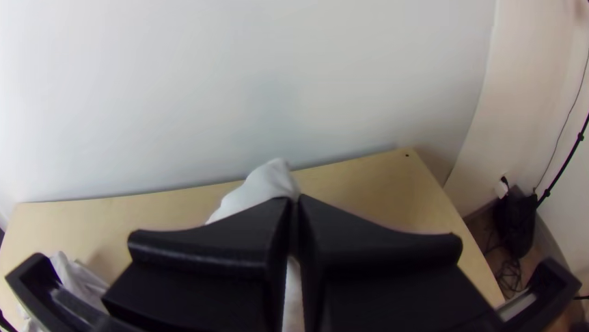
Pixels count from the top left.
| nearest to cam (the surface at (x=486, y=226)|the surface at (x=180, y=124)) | the surface at (x=180, y=124) |
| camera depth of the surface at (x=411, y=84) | 376 millimetres |
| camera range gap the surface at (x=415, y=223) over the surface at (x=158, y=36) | 57 millimetres |
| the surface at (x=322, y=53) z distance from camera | 311 millimetres |
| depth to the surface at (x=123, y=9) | 199 millimetres |
